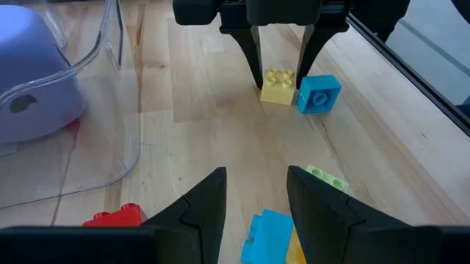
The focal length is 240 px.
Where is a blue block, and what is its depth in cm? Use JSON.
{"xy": [320, 87], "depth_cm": 21.8}
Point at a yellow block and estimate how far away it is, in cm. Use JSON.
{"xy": [277, 91], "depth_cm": 23.5}
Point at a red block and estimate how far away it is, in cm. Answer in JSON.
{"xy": [129, 216], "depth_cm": 13.9}
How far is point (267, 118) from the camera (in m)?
0.234
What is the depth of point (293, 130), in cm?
22.5
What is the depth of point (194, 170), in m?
0.195
